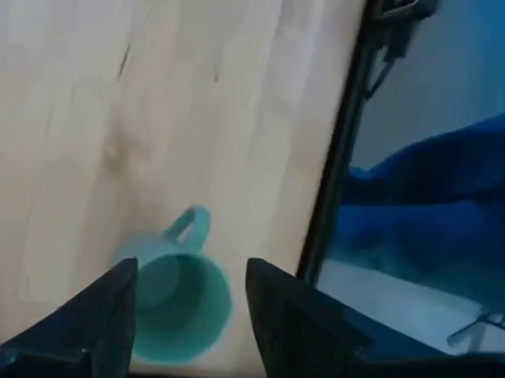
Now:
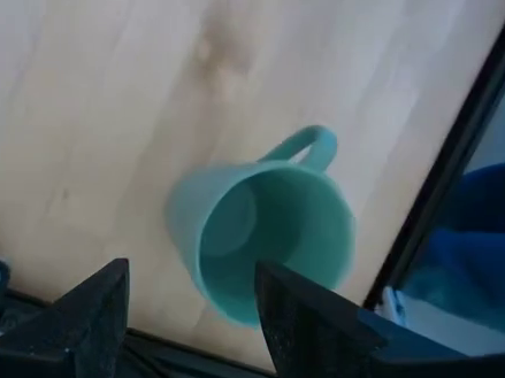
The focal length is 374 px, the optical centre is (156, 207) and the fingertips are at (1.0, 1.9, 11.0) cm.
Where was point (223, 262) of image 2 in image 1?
[157, 309]
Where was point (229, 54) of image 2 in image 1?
[133, 149]
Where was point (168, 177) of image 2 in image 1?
[105, 248]
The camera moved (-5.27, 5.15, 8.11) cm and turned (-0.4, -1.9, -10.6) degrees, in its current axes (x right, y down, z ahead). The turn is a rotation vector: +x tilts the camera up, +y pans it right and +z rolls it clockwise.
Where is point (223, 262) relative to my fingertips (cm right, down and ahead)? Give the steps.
Same point in image 1: (157, 309)
Lens distortion: small
Without the rotation = (157, 309) rotated by (0.4, 1.9, 10.6) degrees = (151, 306)
Parallax in x = 151 − 223 = -72 px
Pixels from centre = 151 − 156 = -5 px
Depth = (focal length × move right − pixels from centre × move ahead) / parallax = (374 × (-5.27) − (-5) × 8.11) / (-72) = (-1970.98 − (-40.55)) / (-72) = -1930.43 / (-72) = 26.8 cm
Right of the camera = (x − centre x) × depth / focal length = (223 − 156) × 26.8 / 374 = 4.8 cm
Down from the camera = (y − centre y) × depth / focal length = (262 − 207) × 26.8 / 374 = 3.9 cm
From the fingertips = (right, down, depth) − fingertips = (4.8, 3.9, 26.8) − (1.0, 1.9, 11.0) = (3.8, 2.0, 15.8) cm
Between the fingers? no
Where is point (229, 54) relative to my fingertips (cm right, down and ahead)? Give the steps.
Same point in image 1: (133, 149)
Lens distortion: small
Without the rotation = (133, 149) rotated by (0.4, 1.9, 10.6) degrees = (157, 144)
Parallax in y = 144 − 54 = 90 px
Pixels from centre = 144 − 207 = -63 px
Depth = (focal length × move down − pixels from centre × move ahead) / parallax = (374 × 5.15 − (-63) × 8.11) / 90 = (1926.1 − (-510.93)) / 90 = 2437.03 / 90 = 27.1 cm
Right of the camera = (x − centre x) × depth / focal length = (229 − 156) × 27.1 / 374 = 5.3 cm
Down from the camera = (y − centre y) × depth / focal length = (54 − 207) × 27.1 / 374 = -11.1 cm
From the fingertips = (right, down, depth) − fingertips = (5.3, -11.1, 27.1) − (1.0, 1.9, 11.0) = (4.3, -13.0, 16.1) cm
Between the fingers? no
